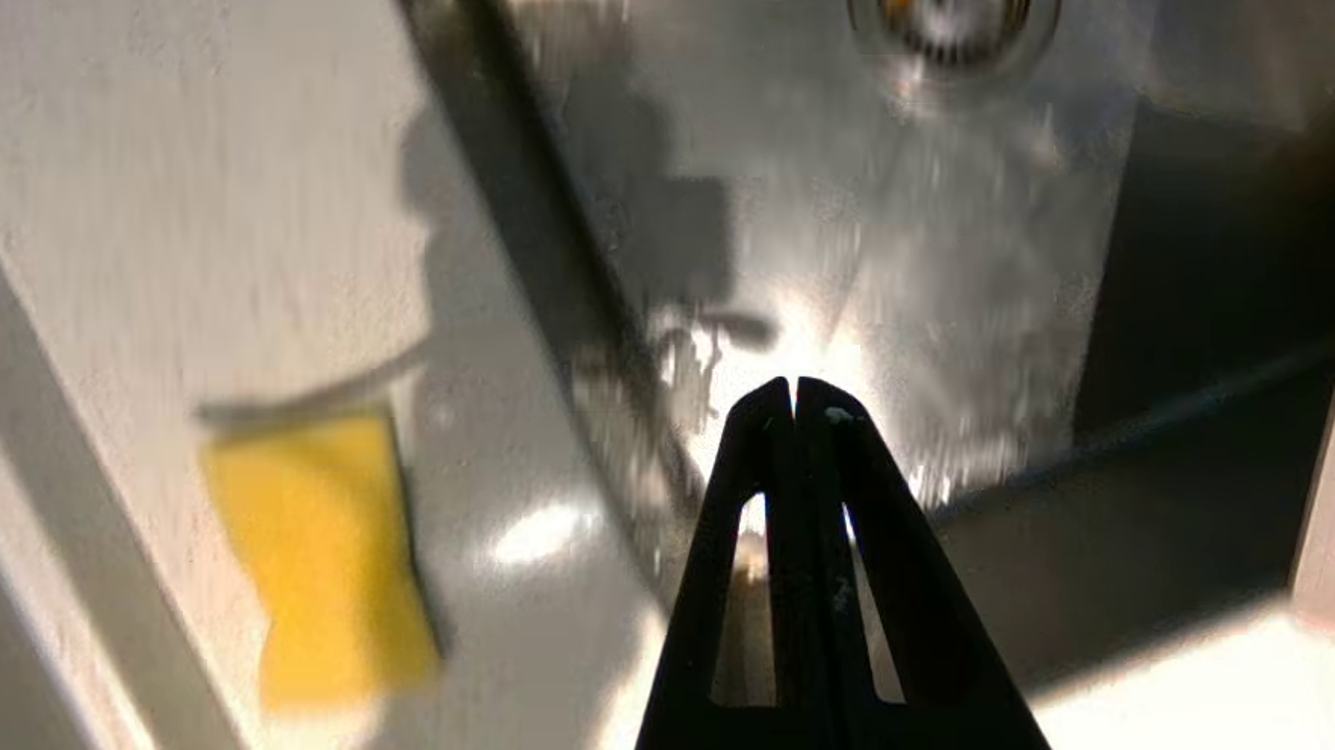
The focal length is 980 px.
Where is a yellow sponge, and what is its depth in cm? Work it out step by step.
Pixel: (330, 552)
Opposite edges: (293, 419), (352, 707)
Size in the image = sqrt((352 - 293)^2 + (707 - 419)^2) = 294 px
Physical size: about 10.1 cm
Depth = focal length * physical size / size in the image = 980 * 10.1 / 294 = 33.7 cm
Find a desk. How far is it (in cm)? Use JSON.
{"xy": [127, 158], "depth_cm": 31.9}
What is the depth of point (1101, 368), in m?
0.554
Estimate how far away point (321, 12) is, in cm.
31.8
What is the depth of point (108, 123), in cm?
31.7
